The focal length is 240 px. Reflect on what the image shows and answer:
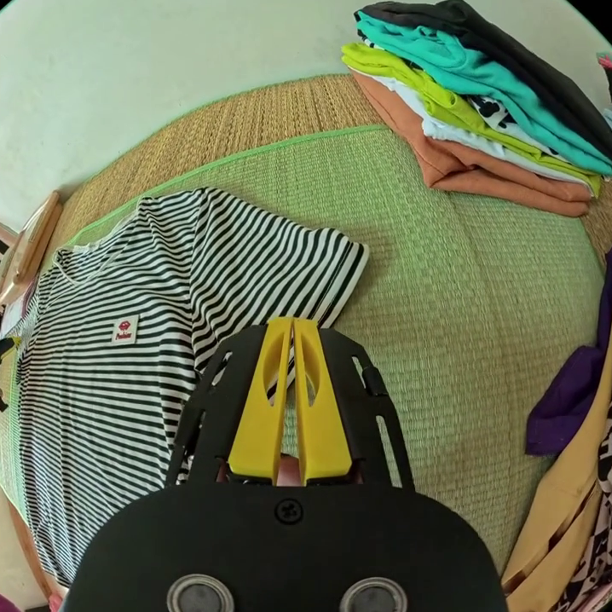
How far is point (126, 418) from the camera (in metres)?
0.20

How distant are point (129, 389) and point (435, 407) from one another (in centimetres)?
29.5

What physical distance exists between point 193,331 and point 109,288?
186 mm

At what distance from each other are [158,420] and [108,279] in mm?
220

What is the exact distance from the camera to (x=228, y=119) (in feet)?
1.15

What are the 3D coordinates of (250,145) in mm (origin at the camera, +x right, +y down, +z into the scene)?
(-77, -239, 306)

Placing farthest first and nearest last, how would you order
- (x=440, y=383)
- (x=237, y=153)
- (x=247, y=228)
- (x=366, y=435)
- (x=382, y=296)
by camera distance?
1. (x=237, y=153)
2. (x=247, y=228)
3. (x=382, y=296)
4. (x=440, y=383)
5. (x=366, y=435)

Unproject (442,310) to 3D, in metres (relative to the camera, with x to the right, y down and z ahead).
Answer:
(0.108, 0.002, 0.173)

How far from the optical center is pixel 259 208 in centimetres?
24.3

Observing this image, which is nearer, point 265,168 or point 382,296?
point 382,296

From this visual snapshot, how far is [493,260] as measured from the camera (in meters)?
0.18

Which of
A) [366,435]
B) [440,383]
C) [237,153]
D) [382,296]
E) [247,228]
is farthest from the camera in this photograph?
[237,153]

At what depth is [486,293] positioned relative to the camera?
0.17 metres

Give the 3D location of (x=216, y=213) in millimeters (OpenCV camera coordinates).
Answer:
(-97, -105, 245)

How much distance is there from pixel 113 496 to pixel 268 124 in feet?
1.83

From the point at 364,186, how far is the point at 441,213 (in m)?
0.08

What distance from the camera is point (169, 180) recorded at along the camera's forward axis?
318 mm

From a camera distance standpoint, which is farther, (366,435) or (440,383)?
(440,383)

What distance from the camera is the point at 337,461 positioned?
0.192 ft

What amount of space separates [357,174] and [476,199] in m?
0.13

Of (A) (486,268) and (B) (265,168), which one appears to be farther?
(B) (265,168)

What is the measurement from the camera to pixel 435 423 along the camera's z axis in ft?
0.48

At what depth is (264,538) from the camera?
0.04m
